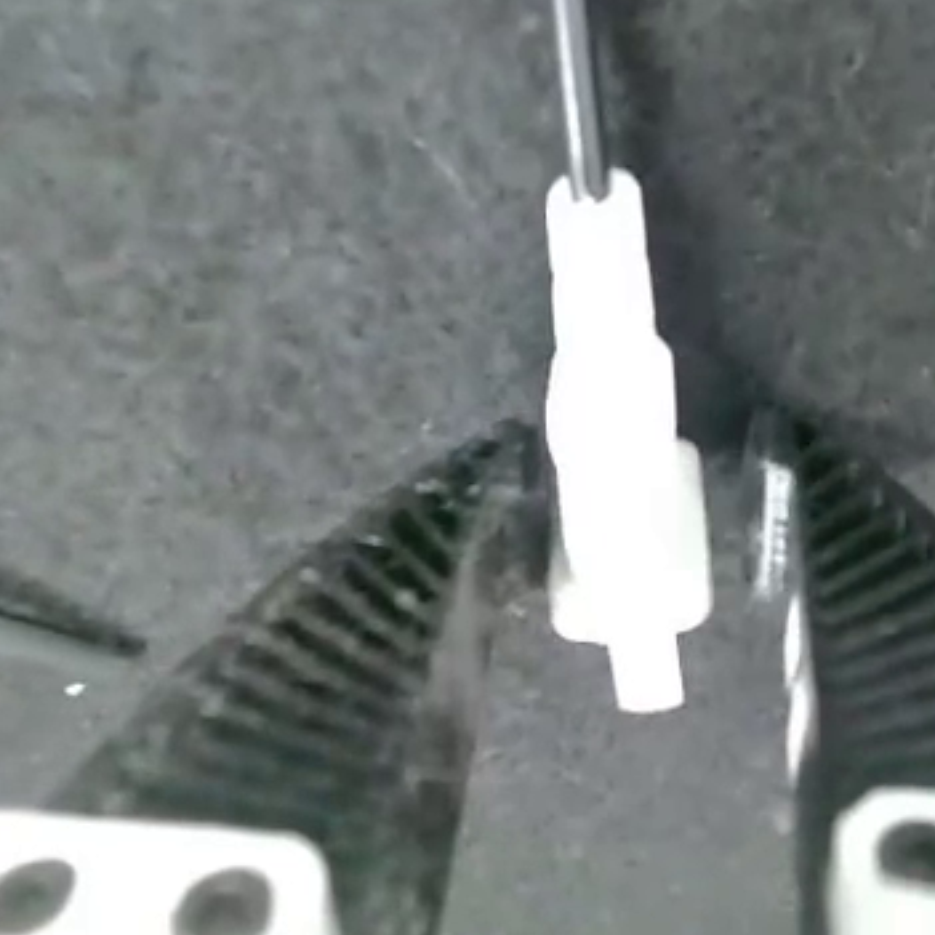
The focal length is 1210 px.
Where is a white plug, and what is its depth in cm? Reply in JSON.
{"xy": [629, 579], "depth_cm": 11.2}
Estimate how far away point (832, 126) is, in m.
0.099
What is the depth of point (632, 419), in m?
0.105
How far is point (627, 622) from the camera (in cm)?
11.5
